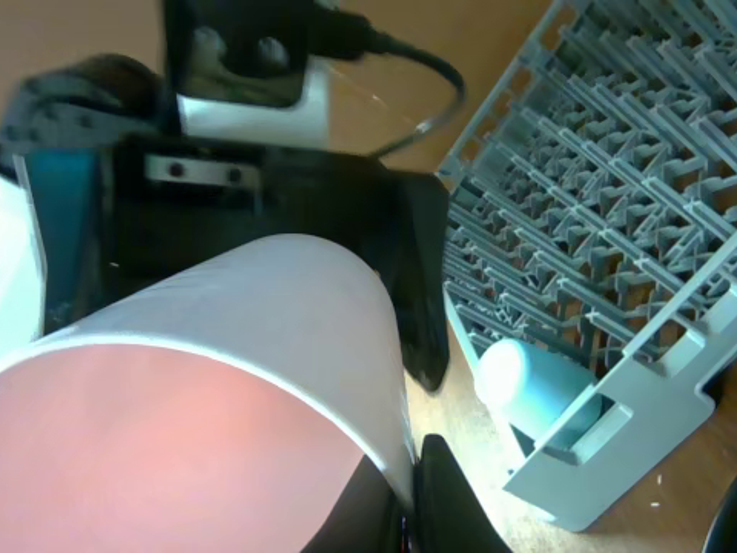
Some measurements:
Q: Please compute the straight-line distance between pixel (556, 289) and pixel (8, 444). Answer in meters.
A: roughly 0.527 metres
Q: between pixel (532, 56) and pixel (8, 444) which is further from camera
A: Pixel (532, 56), by depth.
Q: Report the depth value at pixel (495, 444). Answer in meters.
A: Roughly 0.537 metres from the viewpoint.
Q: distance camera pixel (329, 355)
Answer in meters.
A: The camera is 0.083 metres from pixel (329, 355).
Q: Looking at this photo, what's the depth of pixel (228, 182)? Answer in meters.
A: About 0.183 metres from the camera.
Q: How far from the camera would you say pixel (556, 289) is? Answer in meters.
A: Roughly 0.543 metres.
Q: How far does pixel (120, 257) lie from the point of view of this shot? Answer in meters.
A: Close to 0.187 metres.
